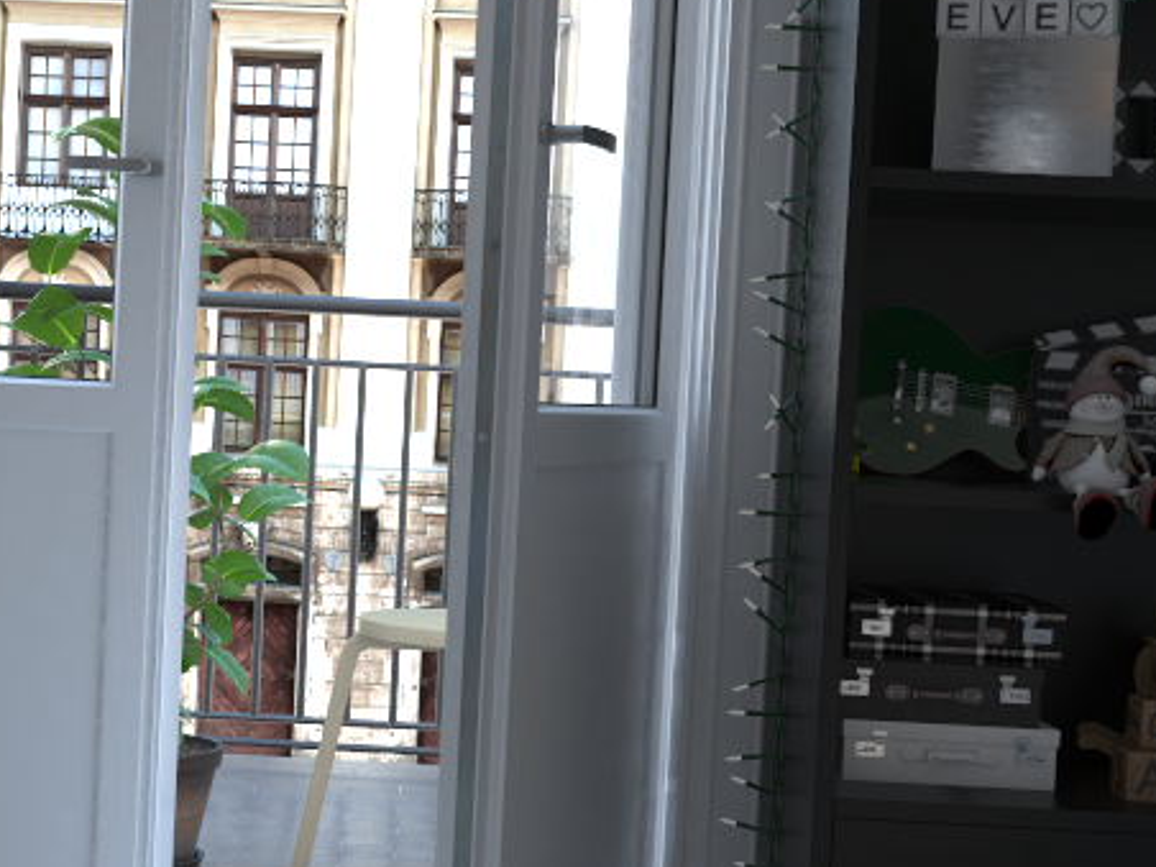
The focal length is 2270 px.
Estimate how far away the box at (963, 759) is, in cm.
235.8
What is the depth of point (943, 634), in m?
2.32
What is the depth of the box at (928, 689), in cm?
235.7
